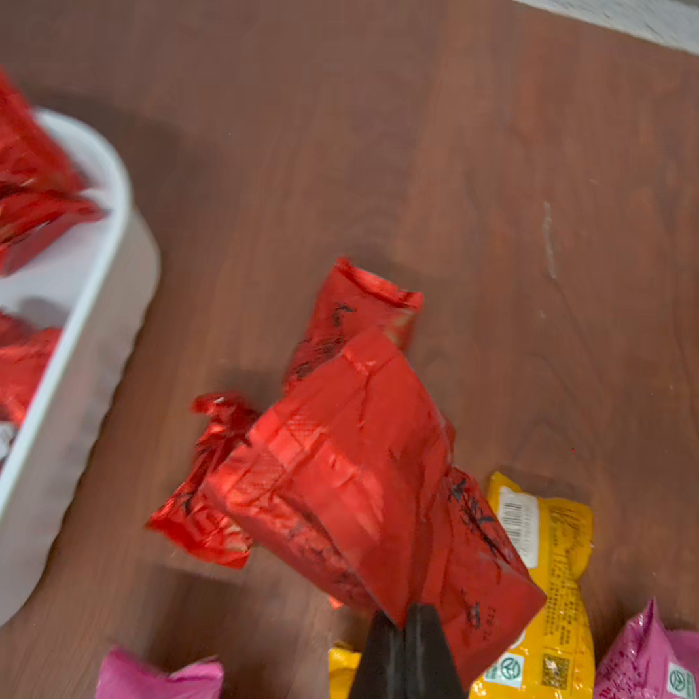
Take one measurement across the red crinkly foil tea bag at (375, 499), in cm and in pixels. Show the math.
Physical size ≈ 7.5 cm
Opposite edges: (281, 400), (511, 642)
Size in pixels = √((511 - 281)² + (642 - 400)²) = 334 px
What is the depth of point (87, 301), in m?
0.194
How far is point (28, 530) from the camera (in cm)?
19.6
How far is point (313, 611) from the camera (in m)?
0.227
